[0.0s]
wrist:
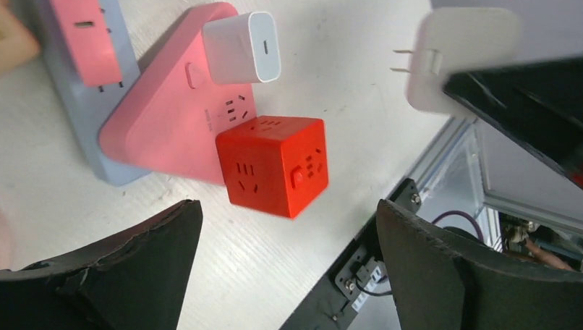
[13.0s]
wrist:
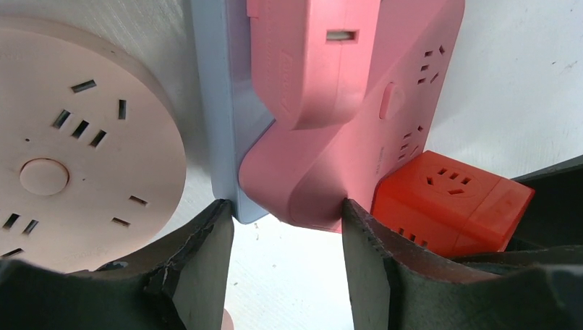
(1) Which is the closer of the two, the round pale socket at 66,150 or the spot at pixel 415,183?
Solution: Of the round pale socket at 66,150 and the spot at pixel 415,183, the lower depth value goes to the round pale socket at 66,150.
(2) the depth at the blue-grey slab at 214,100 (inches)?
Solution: In this image, the depth of the blue-grey slab at 214,100 is roughly 4.7 in.
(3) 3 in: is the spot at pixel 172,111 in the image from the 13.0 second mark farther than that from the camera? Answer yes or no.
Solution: Yes
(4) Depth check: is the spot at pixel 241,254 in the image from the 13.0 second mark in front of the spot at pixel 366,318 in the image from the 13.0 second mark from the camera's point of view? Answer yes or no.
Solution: No
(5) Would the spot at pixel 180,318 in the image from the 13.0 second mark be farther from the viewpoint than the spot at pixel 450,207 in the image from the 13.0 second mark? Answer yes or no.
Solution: No
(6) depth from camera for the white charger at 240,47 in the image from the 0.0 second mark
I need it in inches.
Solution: The white charger at 240,47 in the image from the 0.0 second mark lies at roughly 7.8 in from the camera.
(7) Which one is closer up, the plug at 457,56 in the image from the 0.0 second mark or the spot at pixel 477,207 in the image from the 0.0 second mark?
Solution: Weighing the plug at 457,56 in the image from the 0.0 second mark against the spot at pixel 477,207 in the image from the 0.0 second mark for camera distance, the nearer is the plug at 457,56 in the image from the 0.0 second mark.
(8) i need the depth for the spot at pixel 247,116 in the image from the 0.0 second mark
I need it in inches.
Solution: The camera sees the spot at pixel 247,116 in the image from the 0.0 second mark at a depth of 10.2 in.
